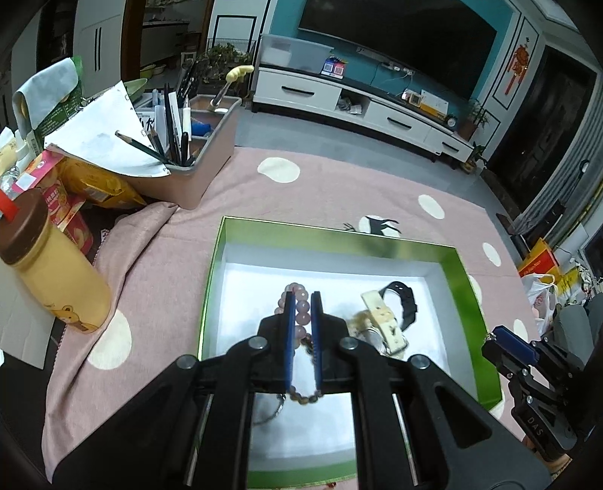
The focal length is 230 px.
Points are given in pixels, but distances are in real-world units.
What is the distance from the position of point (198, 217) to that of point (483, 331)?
373 millimetres

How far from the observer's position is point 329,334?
0.290ft

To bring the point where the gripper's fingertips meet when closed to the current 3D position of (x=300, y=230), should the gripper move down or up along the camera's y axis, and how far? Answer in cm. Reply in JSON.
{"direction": "up", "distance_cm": 4.2}

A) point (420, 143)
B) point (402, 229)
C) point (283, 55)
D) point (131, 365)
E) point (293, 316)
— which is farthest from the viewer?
point (420, 143)

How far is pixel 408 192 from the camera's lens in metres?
0.45

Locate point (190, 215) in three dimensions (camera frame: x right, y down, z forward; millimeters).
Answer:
(-144, -31, 277)

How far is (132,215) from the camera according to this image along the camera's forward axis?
22.5cm

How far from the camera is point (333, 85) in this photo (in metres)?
1.38

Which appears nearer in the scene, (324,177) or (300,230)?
(300,230)

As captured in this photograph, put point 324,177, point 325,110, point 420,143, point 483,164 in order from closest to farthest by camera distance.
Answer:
point 324,177 < point 325,110 < point 420,143 < point 483,164

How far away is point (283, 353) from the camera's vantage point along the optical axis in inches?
3.07

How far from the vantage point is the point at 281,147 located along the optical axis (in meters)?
1.31

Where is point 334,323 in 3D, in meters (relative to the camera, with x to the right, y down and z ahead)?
(0.014, 0.037, 0.095)

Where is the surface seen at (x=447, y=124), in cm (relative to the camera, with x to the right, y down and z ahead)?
(137.7, -107.8, 166.3)

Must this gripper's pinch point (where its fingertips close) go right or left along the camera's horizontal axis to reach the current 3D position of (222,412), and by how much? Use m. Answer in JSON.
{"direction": "left", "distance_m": 0.021}

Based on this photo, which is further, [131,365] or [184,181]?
[184,181]

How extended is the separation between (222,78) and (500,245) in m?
1.91

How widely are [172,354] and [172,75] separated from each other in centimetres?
326.7

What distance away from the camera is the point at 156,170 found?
0.22 meters

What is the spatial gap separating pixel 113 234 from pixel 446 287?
0.42 meters

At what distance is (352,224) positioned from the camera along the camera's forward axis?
0.34 meters

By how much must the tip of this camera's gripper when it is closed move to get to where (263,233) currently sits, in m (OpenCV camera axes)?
(-0.035, -0.040, 0.079)

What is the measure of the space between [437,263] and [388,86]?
2005mm

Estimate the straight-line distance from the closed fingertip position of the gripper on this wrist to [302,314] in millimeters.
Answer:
9

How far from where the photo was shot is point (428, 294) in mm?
285

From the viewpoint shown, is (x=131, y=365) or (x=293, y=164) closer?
(x=131, y=365)

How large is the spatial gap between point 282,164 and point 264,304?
257mm
